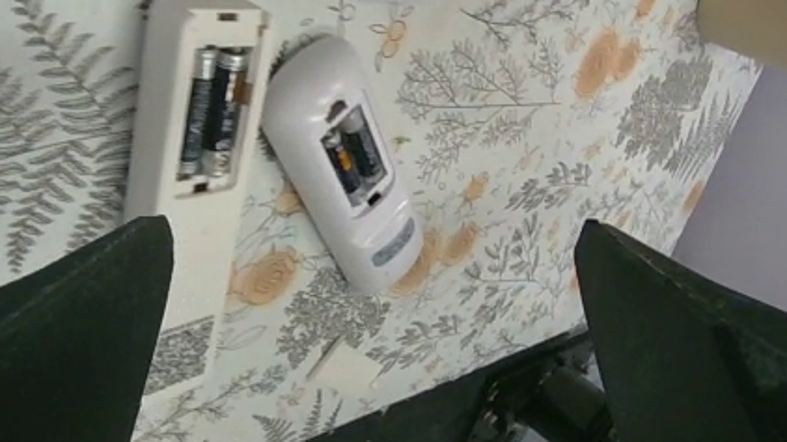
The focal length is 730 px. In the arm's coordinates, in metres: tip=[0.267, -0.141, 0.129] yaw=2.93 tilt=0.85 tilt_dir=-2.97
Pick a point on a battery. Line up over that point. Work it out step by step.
Battery: pixel (206, 56)
Where the gripper would land: (97, 59)
Gap right in the image ~ 0.024 m
Gap up in the image ~ 0.000 m
Image right, in the arm's axes = (cos(yaw), sin(yaw)) = (cos(2.93), sin(2.93)) = (-0.978, 0.210)
Image up, in the arm's axes = (-sin(yaw), cos(yaw)) = (-0.210, -0.978)
Move = gap right * image right + gap up * image up = 0.024 * (-0.978, 0.210) + 0.000 * (-0.210, -0.978) = (-0.023, 0.005) m
Goal = tip + move = (0.267, -0.141) + (-0.023, 0.005) = (0.244, -0.136) m
Length of the move = sqrt((-0.023)**2 + 0.005**2) = 0.024 m
Already lined up (within 0.02 m)? 0.024 >= 0.02, so no
